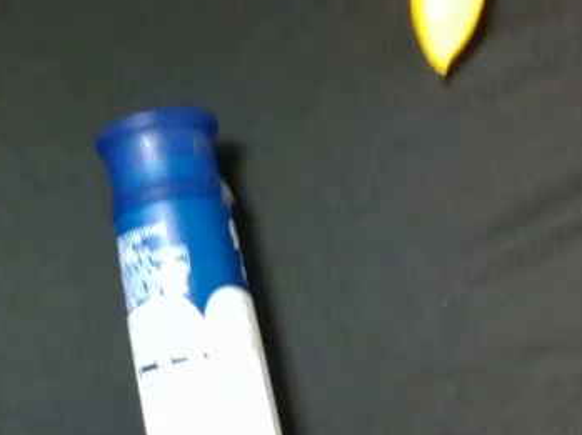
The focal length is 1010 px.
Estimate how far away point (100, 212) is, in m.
0.418
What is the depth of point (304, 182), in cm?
42.1
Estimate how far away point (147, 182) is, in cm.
37.5
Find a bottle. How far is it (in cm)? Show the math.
Location: (200, 427)
Endpoints: (134, 361), (262, 338)
Size in pixels = sqrt((262 - 134)**2 + (361 - 338)**2) = 130 px
Actual size ~ 4.9 cm
Depth = focal length * actual size / size in pixels = 1010 * 4.9 / 130 = 38.1 cm
